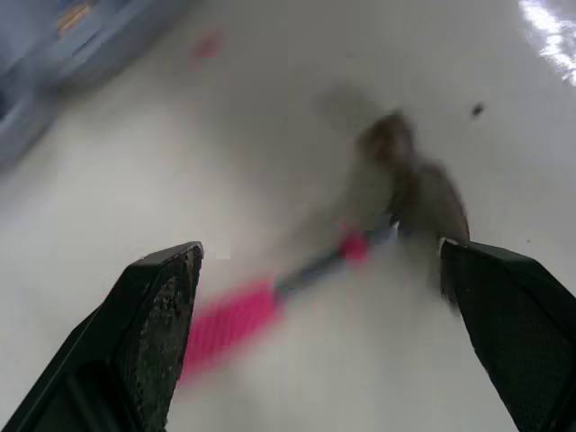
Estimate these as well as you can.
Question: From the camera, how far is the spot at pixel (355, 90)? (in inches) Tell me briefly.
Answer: From the viewpoint of this photo, the spot at pixel (355, 90) is 5.6 inches away.

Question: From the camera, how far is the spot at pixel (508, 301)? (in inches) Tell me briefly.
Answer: From the viewpoint of this photo, the spot at pixel (508, 301) is 2.9 inches away.

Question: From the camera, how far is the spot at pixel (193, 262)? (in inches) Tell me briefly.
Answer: From the viewpoint of this photo, the spot at pixel (193, 262) is 3.9 inches away.

